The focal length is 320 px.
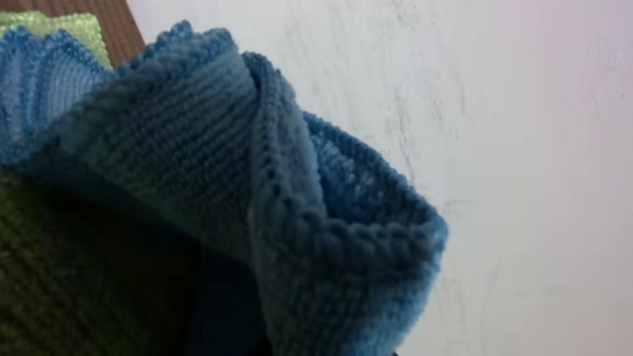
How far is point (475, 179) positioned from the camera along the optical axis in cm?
24.1

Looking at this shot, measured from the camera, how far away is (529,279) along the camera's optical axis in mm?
262

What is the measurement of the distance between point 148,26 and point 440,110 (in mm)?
218

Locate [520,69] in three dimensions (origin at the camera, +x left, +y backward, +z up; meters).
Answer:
(-0.131, -0.207, 0.071)

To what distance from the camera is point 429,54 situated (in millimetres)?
216

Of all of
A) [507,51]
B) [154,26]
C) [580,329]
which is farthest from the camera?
[580,329]

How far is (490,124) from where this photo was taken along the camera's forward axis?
224 mm

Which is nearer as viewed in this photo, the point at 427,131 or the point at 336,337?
the point at 336,337

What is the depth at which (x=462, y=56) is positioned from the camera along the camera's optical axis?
212 mm

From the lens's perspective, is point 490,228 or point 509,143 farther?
point 490,228

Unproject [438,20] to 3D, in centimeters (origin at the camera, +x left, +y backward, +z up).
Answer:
(-7.8, -20.8, 10.3)

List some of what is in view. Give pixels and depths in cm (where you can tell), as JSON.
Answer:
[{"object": "green cloth", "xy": [59, 24]}, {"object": "white wall", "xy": [495, 148], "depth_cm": 22.9}]

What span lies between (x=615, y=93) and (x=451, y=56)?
3.97 inches

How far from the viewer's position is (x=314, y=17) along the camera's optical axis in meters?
0.22

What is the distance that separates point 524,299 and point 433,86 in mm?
197

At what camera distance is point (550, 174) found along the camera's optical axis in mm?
226

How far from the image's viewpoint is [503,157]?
0.23m

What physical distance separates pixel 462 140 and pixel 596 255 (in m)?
0.14
